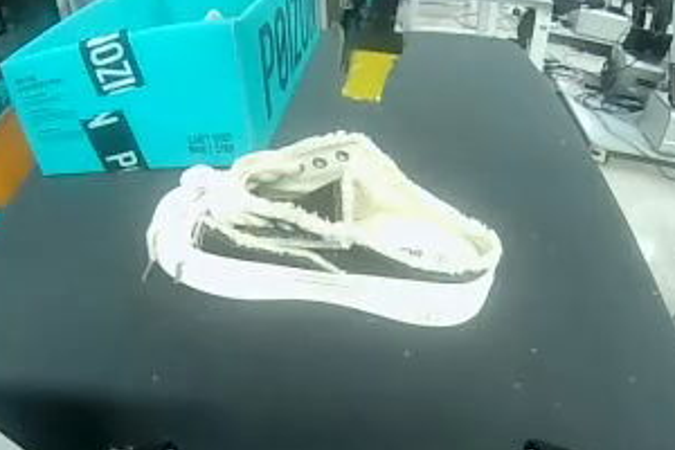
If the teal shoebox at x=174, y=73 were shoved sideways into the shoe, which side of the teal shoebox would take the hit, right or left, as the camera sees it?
right
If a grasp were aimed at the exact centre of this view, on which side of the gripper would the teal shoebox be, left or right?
left
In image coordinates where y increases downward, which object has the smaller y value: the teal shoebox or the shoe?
the teal shoebox
